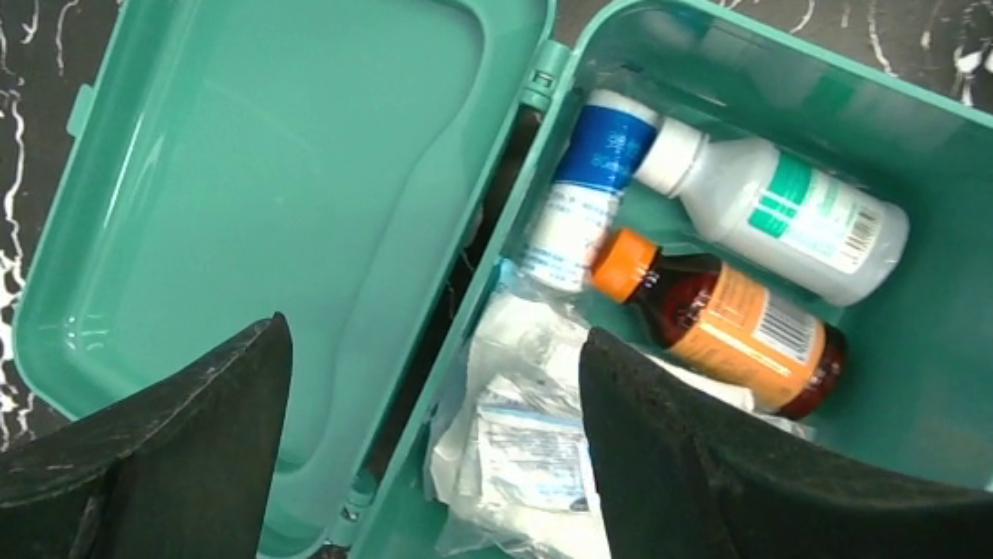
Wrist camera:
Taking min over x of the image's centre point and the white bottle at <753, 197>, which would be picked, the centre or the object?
the centre

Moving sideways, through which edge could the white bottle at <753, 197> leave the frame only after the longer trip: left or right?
left

